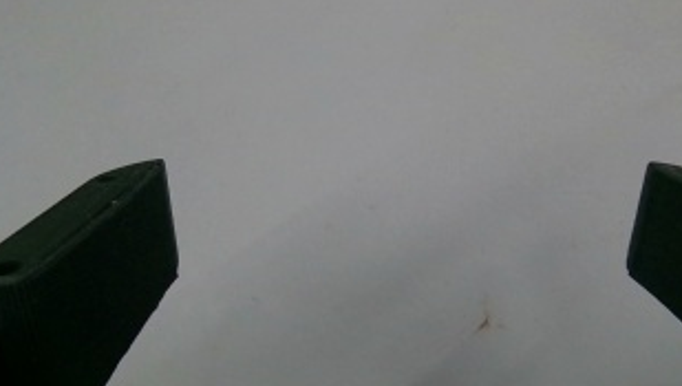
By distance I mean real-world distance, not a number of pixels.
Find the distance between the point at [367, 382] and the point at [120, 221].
Roughly 9.6 cm in a straight line.
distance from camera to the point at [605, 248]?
Its depth is about 14.8 cm.
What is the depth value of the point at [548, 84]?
18.5 cm from the camera.
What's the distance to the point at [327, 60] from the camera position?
Depth: 22.0 cm.
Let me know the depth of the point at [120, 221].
7.6 cm, roughly.
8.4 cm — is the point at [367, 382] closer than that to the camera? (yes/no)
No.
